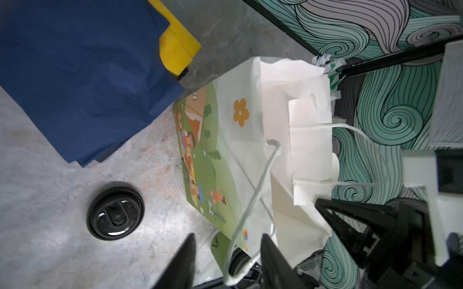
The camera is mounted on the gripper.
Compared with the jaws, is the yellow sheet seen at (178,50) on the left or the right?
left
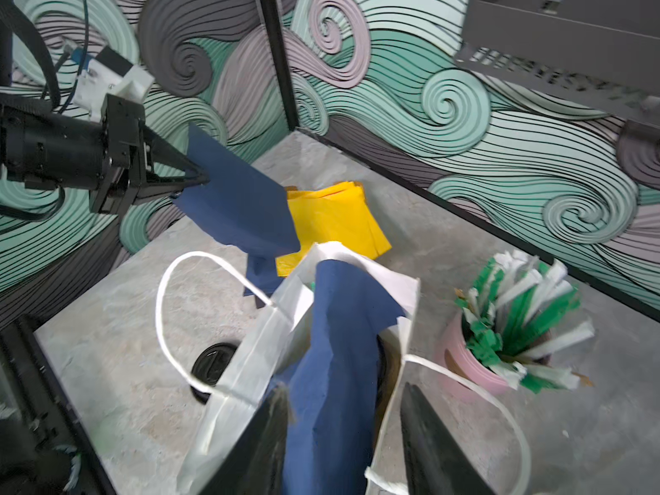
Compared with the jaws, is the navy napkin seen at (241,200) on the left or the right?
left
